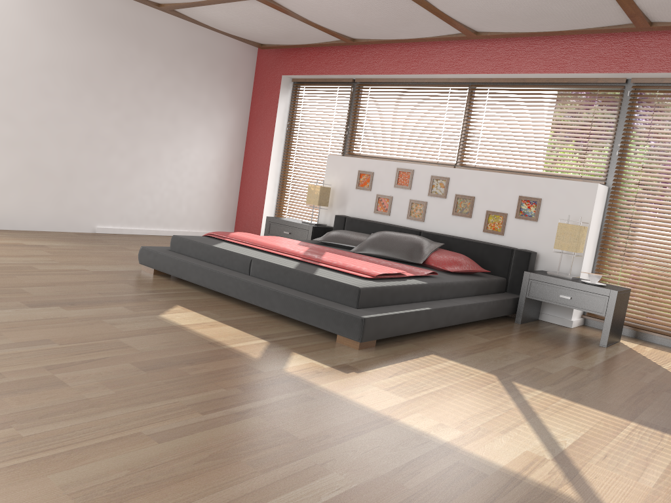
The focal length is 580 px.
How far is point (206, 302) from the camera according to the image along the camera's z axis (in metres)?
3.76

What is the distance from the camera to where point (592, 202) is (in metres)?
4.72

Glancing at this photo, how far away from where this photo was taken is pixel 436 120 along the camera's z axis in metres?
5.93

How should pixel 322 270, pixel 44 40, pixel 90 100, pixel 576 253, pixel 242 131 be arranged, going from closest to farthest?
pixel 322 270 < pixel 576 253 < pixel 44 40 < pixel 90 100 < pixel 242 131

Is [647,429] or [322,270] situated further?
[322,270]

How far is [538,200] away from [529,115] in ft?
3.04

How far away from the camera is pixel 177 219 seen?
6916mm

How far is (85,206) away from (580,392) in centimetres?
504

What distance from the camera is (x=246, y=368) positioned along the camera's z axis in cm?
260

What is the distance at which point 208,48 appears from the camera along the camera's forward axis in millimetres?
6803

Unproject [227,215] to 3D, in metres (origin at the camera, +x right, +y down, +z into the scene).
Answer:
(-1.40, -0.47, 7.48)

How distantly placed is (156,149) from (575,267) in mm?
4534

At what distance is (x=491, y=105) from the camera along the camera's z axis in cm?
555

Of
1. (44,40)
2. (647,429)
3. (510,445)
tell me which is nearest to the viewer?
(510,445)

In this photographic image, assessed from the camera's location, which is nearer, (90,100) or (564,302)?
(564,302)

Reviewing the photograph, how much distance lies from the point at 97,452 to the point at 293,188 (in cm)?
568

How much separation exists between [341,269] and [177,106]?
3.81 metres

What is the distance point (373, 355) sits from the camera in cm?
311

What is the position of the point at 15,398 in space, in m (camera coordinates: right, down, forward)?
(-1.07, 0.49, 1.95)

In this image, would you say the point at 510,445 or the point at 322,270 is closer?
the point at 510,445

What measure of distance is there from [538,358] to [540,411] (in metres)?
1.03

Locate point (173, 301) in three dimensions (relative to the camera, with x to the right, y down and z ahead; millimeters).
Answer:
(-1012, 314, 3642)

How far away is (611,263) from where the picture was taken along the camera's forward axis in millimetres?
4887
